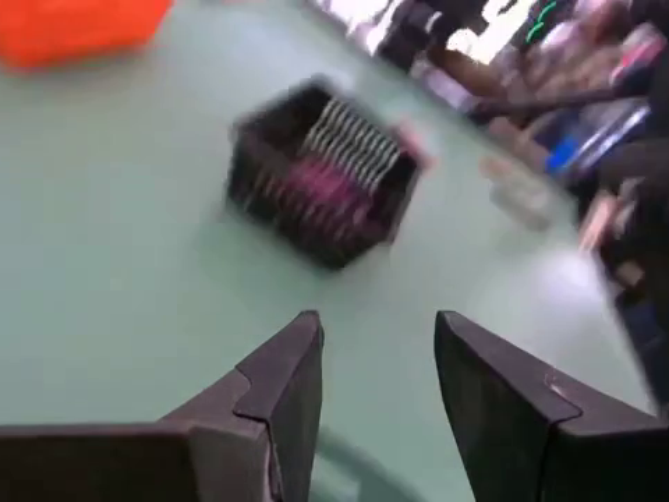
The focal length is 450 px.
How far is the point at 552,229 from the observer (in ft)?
2.391

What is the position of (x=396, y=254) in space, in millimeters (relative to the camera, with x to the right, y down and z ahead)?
(56, 3, 409)

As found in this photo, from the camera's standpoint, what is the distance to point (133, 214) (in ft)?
0.872

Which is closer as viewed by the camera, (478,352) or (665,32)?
(478,352)

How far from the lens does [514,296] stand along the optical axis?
1.610ft

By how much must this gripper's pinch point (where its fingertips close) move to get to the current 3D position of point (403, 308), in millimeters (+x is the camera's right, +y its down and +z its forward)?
(44, 26, 250)

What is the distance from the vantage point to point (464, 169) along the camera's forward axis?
695 millimetres

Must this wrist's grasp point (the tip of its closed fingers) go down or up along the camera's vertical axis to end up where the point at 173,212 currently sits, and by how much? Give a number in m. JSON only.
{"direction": "up", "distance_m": 0.044}

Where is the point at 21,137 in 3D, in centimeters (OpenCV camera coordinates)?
(-17.8, -6.5, 25.6)

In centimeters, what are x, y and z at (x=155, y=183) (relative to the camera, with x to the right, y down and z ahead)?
(-11.6, -4.4, 29.4)

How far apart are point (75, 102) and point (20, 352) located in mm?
190

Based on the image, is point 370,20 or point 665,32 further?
point 370,20

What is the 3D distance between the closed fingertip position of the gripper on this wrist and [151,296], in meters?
0.165

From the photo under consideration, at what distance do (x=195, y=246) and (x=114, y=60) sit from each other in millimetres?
191

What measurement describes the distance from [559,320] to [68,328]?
0.494 meters

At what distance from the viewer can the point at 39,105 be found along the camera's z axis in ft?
0.921

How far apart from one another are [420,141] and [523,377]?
24.60 inches

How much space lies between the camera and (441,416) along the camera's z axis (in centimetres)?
30.0

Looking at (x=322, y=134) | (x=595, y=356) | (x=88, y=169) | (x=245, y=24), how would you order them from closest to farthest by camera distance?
(x=88, y=169) → (x=322, y=134) → (x=595, y=356) → (x=245, y=24)

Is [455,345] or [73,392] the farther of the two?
[73,392]

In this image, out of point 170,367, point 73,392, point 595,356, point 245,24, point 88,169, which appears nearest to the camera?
point 73,392

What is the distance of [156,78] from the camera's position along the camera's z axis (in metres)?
0.374

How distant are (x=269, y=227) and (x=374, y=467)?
0.173 m

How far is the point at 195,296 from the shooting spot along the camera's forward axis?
252 mm

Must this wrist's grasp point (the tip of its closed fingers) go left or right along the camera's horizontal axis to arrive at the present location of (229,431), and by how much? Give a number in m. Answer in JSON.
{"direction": "left", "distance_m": 0.021}

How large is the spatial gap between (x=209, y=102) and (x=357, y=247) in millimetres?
208

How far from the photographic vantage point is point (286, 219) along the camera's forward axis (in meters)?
0.286
